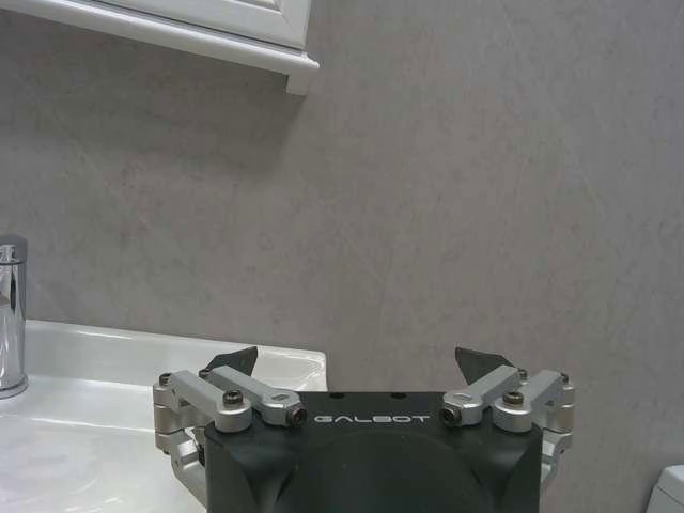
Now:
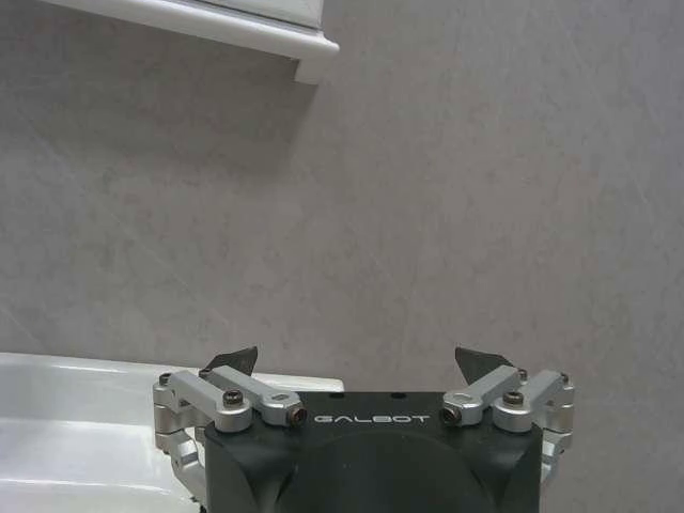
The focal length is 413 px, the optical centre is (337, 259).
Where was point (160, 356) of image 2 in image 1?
[167, 327]
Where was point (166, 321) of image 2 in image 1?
[172, 296]
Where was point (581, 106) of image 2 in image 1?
[538, 116]
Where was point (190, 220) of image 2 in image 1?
[195, 210]
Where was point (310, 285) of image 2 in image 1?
[297, 269]
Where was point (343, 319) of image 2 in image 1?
[326, 299]
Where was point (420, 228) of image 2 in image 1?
[394, 220]
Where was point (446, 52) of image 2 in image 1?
[416, 69]
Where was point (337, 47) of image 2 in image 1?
[318, 65]
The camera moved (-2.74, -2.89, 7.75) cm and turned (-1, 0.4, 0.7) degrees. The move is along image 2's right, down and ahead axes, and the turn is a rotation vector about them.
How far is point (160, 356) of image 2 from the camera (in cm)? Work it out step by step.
Same point in image 1: (167, 327)
Lens distortion: small
With the camera's turn undone = (167, 327) rotated by (1, -0.4, -0.7) degrees = (165, 322)
Shift in y = 322 − 356 = -34 px
Pixels from centre = 322 − 259 = 63 px
Depth = (focal length × move down − pixels from centre × move ahead) / shift = (413 × (-2.89) − 63 × 7.75) / (-34) = (-1193.57 − 488.25) / (-34) = -1681.82 / (-34) = 49.5 cm
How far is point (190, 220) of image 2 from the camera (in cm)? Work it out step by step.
Same point in image 1: (195, 210)
Lens distortion: small
With the camera's turn undone = (195, 210) rotated by (1, -0.4, -0.7) degrees = (191, 204)
Shift in y = 204 − 220 = -16 px
Pixels from centre = 204 − 259 = -55 px
Depth = (focal length × move down − pixels from centre × move ahead) / shift = (413 × (-2.89) − (-55) × 7.75) / (-16) = (-1193.57 − (-426.25)) / (-16) = -767.32 / (-16) = 48.0 cm
